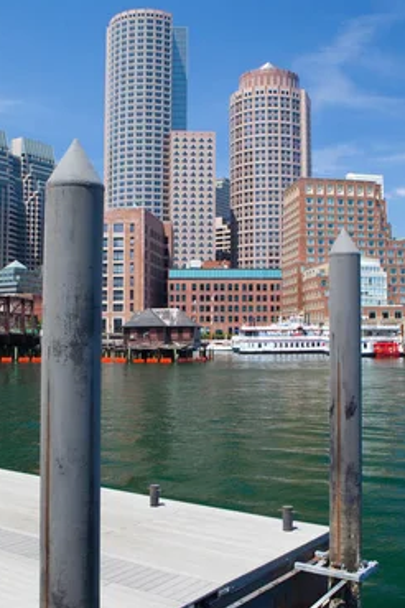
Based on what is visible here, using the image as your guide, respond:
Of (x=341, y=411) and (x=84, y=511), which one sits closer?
(x=84, y=511)

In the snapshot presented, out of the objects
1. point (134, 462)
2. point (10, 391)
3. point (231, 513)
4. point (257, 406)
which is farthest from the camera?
point (10, 391)

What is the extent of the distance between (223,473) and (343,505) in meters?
16.9

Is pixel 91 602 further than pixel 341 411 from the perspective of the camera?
No

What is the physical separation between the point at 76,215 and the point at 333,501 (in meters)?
7.06

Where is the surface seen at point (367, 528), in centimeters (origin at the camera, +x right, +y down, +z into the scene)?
(454, 614, 2044)

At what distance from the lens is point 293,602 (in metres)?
12.3

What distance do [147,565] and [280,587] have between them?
2.16m

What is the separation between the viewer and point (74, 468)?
734cm

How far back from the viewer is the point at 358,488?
475 inches

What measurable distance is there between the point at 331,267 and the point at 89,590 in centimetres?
633

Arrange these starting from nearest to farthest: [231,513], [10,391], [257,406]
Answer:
1. [231,513]
2. [257,406]
3. [10,391]

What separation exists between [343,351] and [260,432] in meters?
29.0

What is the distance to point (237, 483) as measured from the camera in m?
26.5

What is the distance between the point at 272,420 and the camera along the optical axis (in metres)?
45.2

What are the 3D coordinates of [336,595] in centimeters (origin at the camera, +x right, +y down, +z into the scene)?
(219, 475, 1219)

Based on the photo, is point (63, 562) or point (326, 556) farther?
point (326, 556)

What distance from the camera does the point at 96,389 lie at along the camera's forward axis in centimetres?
740

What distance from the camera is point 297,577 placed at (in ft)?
40.8

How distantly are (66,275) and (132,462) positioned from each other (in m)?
24.9

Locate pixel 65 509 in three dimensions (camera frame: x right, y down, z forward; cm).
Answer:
(-132, 199, 734)

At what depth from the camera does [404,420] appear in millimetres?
44384

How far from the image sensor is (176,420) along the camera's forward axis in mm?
46396
